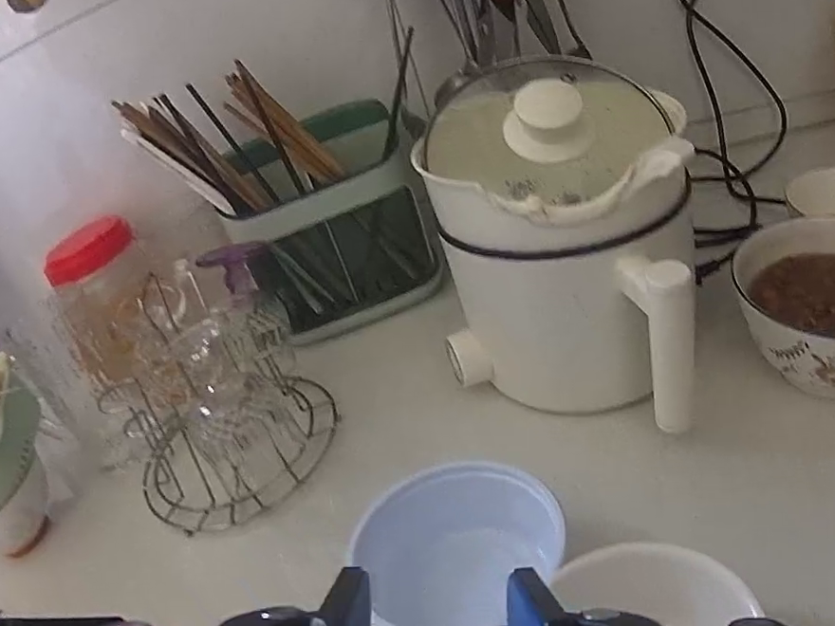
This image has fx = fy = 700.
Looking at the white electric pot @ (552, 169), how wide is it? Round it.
I'd say 0.16 metres.
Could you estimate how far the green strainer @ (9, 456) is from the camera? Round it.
0.46 metres from the camera.
